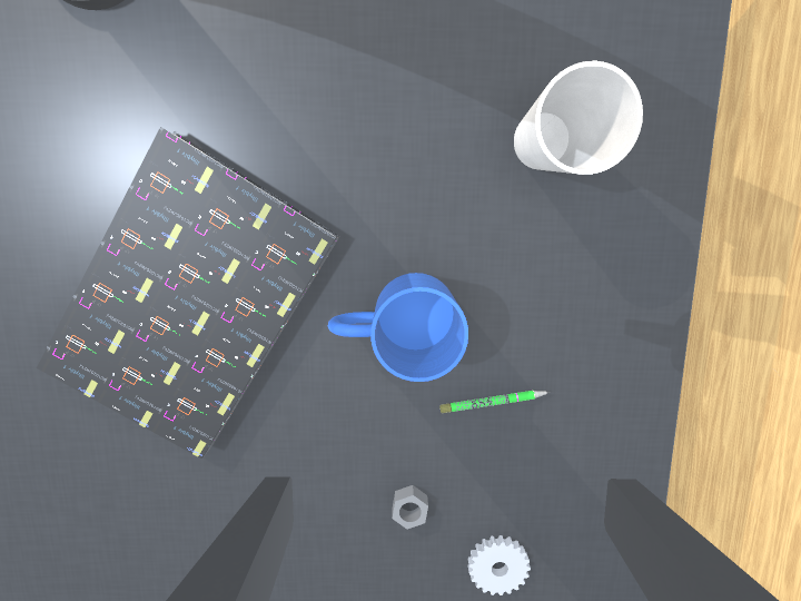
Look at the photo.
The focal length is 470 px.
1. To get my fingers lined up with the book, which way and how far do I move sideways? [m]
left by 0.192
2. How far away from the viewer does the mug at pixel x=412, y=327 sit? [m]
0.425
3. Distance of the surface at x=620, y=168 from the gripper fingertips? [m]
0.387
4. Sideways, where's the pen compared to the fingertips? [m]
right by 0.073
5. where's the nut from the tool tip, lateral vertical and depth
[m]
left by 0.002, down by 0.235 and forward by 0.323
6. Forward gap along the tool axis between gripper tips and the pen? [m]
0.323
